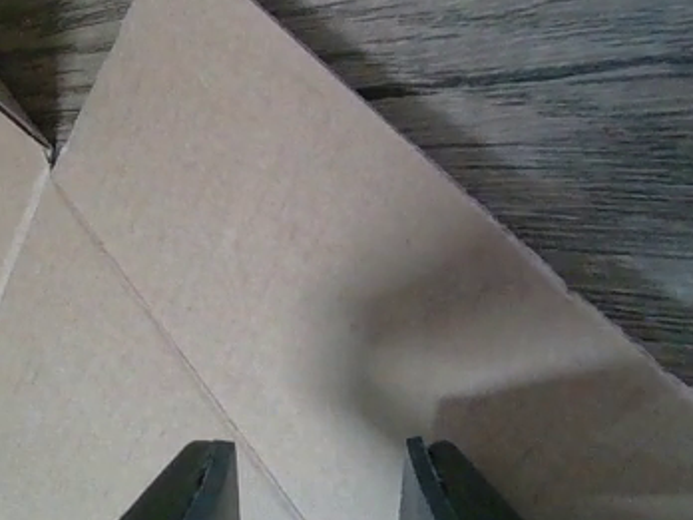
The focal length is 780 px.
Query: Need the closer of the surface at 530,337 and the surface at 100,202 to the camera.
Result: the surface at 530,337
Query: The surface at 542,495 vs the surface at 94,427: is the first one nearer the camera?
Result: yep
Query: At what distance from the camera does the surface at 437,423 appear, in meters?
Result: 0.104m
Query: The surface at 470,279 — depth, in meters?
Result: 0.098m
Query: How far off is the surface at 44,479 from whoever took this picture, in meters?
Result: 0.168m
